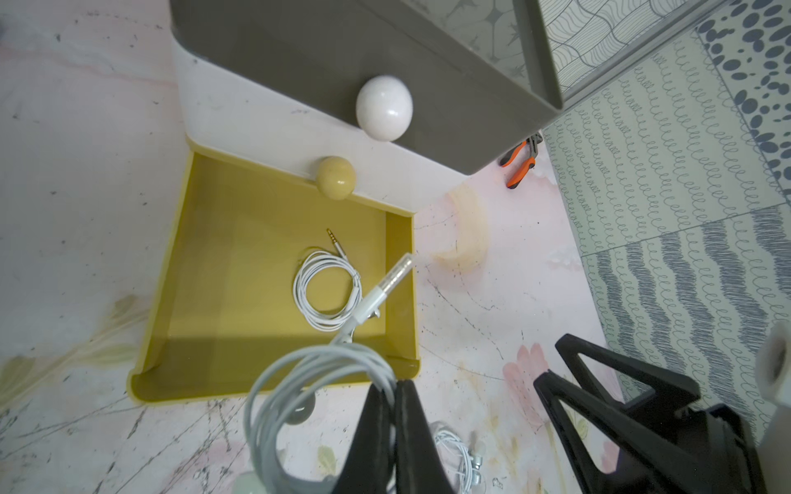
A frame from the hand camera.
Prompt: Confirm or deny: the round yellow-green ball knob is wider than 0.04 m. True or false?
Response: false

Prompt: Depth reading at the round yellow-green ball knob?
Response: about 0.188 m

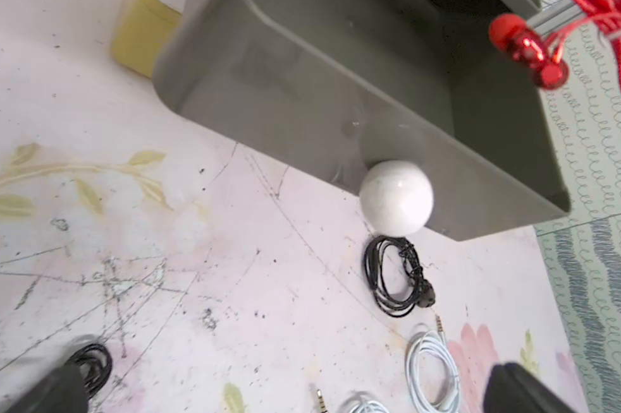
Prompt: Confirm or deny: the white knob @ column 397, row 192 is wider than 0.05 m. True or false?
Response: false

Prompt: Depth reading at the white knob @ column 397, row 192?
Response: about 0.163 m

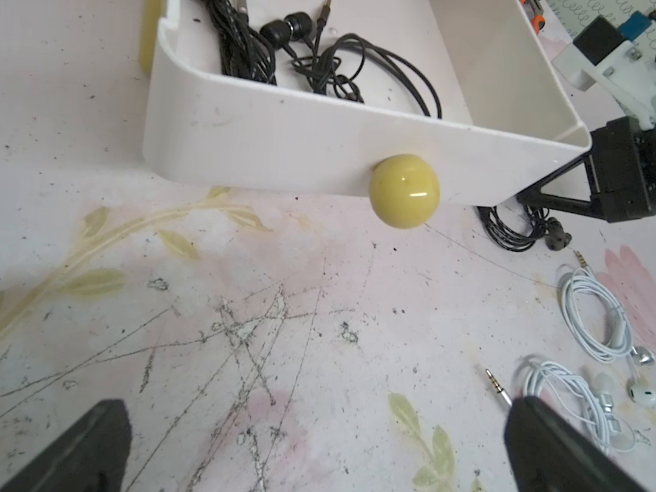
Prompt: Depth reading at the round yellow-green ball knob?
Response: about 0.157 m

